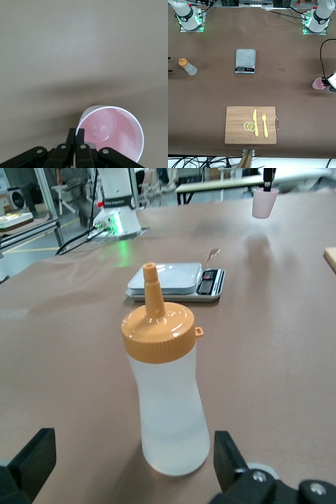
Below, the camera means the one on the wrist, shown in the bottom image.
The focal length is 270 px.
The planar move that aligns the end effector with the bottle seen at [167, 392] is 0.021 m right and 0.014 m up.
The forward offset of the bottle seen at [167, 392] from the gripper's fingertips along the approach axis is 0.039 m.
